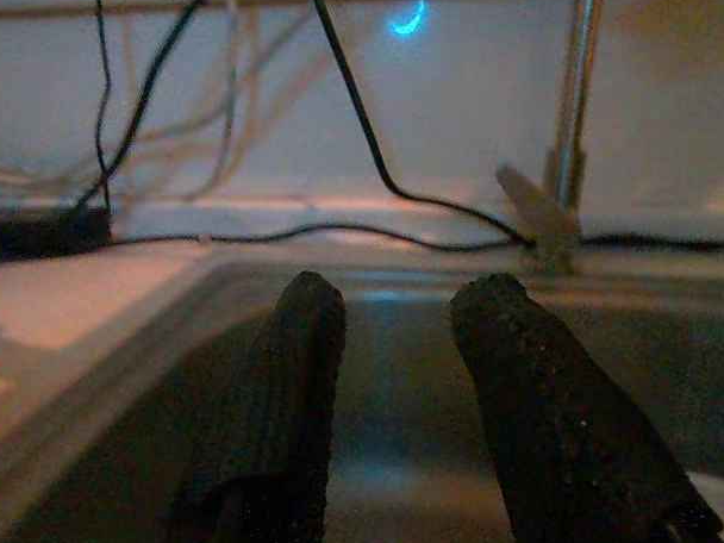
**Estimate how far from the lens the faucet seen at column 567, row 142 is. Tell me briefly.**
Its depth is about 330 millimeters.

**How much more depth does the surface at column 54, row 376 have than the surface at column 541, row 386? Tell me briefly.**
About 181 millimeters further away.

**What is the depth value of the surface at column 449, row 226? Tell me briefly.**
It's about 398 millimeters away.

**What's the z-distance of the surface at column 262, row 187 from the camera? Tell me briefly.**
Somewhere near 428 millimeters.

**quick q: the surface at column 578, row 305 under 600 millimeters from the cam?**
Yes

